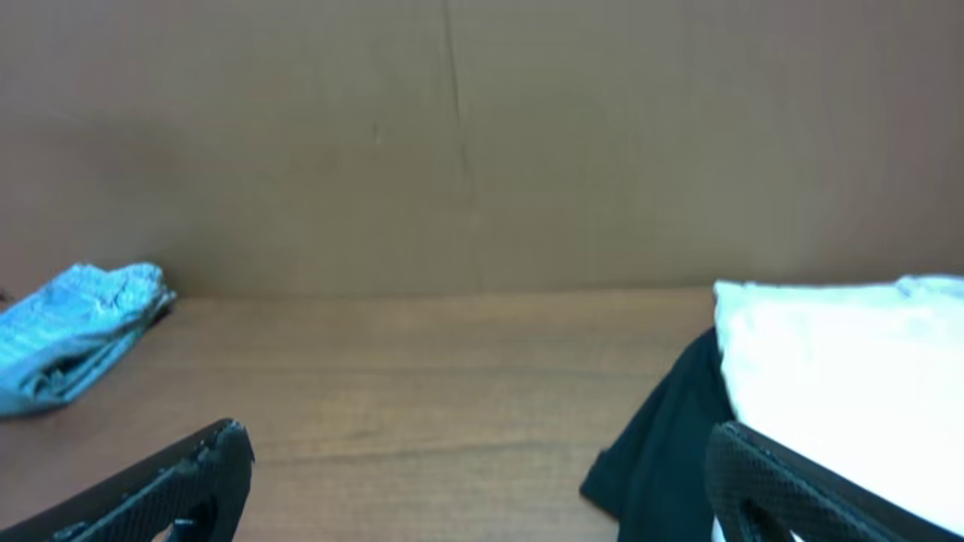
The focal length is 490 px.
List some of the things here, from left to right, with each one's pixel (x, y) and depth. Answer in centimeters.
- blue denim cloth: [59, 341]; 58.4 cm
- black cloth: [651, 479]; 35.7 cm
- white cloth: [863, 383]; 36.2 cm

